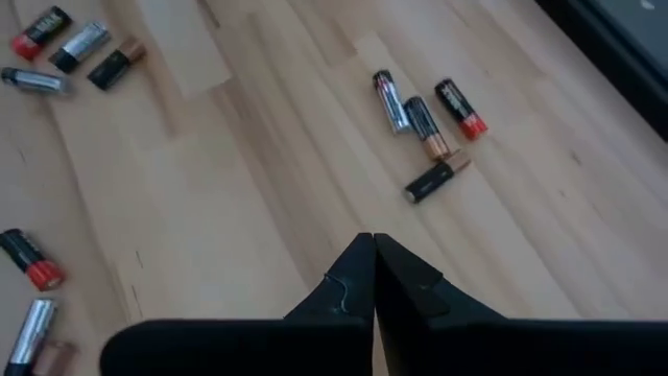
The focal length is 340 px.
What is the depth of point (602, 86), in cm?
25.8
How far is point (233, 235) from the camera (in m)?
0.231
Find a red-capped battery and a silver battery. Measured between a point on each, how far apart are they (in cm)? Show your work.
Red-capped battery: at (453, 99), depth ≈ 24.3 cm
Silver battery: at (383, 83), depth ≈ 24.8 cm
Offset in the image plane ≈ 5.1 cm
Depth offset = 24.8 - 24.3 = 0.5 cm
Straight-line distance = sqrt(offset in the image plane^2 + depth offset^2) = sqrt(5.1^2 + 0.5^2) = 5.1 cm
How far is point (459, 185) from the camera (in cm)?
23.8
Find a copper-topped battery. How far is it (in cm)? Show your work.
Position in the image: (436, 149)
Edge pixels: (410, 99), (442, 159)
Apparent span = sqrt((442 - 410)^2 + (159 - 99)^2) = 68 px
True span ≈ 4.9 cm
Depth = focal length * true span / apparent span = 340 * 4.9 / 68 = 24.5 cm
